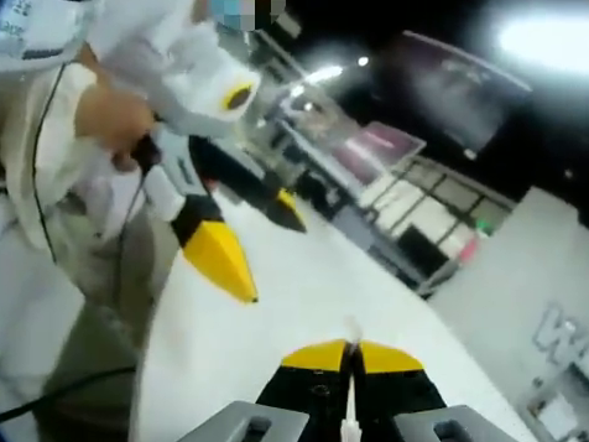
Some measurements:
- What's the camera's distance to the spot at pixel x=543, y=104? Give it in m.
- 1.447 m
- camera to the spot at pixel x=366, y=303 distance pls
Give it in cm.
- 46.7 cm
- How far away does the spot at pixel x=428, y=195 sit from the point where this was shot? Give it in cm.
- 406.8 cm
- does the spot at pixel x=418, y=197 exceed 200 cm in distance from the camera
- yes
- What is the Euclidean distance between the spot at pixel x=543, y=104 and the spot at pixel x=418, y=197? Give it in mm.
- 2857 mm
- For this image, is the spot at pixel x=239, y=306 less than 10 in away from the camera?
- yes
